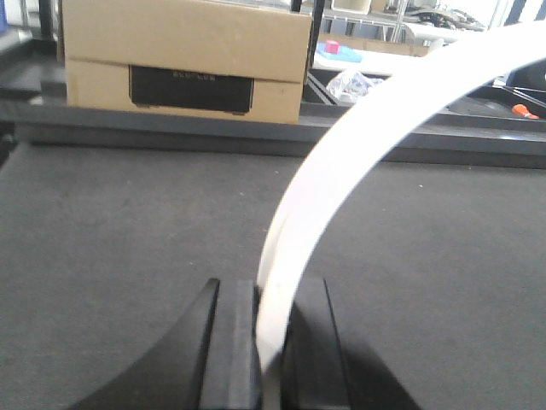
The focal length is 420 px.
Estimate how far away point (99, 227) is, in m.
0.619
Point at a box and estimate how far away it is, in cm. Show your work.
Pixel: (182, 57)
Edge pixels: (64, 47), (304, 66)
Size in pixels = sqrt((304 - 64)**2 + (66 - 47)**2) = 241 px
True size ~ 46.9 cm
Distance from the camera = focal length * true size / size in pixels = 420 * 46.9 / 241 = 81.7 cm
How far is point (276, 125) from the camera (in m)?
0.906
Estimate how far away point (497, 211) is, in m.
0.852
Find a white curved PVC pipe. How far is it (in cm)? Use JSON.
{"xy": [403, 102], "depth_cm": 9.1}
